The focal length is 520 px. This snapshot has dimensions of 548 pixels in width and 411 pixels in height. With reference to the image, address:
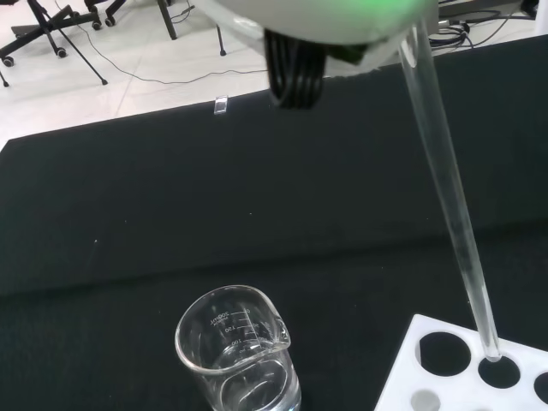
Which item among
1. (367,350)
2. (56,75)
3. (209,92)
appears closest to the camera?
(367,350)

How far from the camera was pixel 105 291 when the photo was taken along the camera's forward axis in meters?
0.529

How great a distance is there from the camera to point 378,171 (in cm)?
57.8

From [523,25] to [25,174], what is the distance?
231.8 centimetres

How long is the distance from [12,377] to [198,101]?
205.8 centimetres

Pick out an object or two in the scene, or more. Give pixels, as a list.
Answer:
- glass rod [448, 193]

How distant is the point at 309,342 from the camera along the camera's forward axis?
1.423ft

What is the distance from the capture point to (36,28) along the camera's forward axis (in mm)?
3380

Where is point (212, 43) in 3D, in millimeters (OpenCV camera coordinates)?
(-351, -899, 2892)

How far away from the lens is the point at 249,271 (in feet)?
1.663

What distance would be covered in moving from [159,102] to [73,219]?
6.436 feet

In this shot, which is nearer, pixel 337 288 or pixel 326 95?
pixel 337 288

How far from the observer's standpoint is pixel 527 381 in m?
0.285

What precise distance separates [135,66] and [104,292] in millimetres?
2575

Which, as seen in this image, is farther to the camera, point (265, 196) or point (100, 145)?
point (100, 145)

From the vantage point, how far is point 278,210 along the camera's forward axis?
0.565 m

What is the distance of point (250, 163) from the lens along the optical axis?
641 millimetres

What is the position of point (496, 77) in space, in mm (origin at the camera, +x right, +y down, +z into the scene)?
(276, -163, 665)
